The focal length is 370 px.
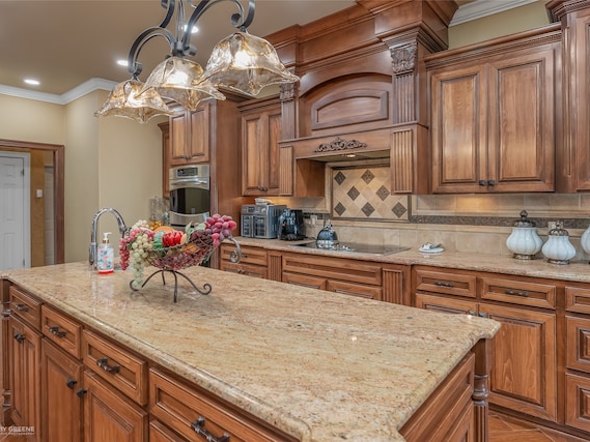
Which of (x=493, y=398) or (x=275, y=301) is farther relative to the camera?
(x=493, y=398)

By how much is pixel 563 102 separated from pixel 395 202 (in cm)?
141

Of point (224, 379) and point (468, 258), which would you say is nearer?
point (224, 379)

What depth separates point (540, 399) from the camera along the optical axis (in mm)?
2170

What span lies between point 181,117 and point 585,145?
3.70 meters

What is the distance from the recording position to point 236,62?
145 centimetres

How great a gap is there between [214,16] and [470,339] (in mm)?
3095

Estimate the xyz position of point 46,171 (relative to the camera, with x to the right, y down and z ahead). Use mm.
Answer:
(-4264, -853, 6349)

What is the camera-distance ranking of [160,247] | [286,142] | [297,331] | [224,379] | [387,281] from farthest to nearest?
[286,142], [387,281], [160,247], [297,331], [224,379]

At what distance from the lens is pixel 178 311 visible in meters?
1.38

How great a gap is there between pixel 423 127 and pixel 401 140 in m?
0.19

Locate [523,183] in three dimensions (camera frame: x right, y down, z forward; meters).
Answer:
(1.51, -0.25, 2.48)

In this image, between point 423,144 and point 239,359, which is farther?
point 423,144

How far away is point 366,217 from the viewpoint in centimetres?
355

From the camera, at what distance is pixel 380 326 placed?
1.22m

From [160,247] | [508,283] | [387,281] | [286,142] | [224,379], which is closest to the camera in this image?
[224,379]

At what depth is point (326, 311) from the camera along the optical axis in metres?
1.39

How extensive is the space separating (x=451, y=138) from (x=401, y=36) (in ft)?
2.82

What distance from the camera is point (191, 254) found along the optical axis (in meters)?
1.48

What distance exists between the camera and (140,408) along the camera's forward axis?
112 cm

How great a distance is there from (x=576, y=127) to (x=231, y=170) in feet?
9.74

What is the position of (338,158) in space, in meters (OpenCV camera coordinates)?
(0.41, -0.59, 3.52)

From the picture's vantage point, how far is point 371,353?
1006mm
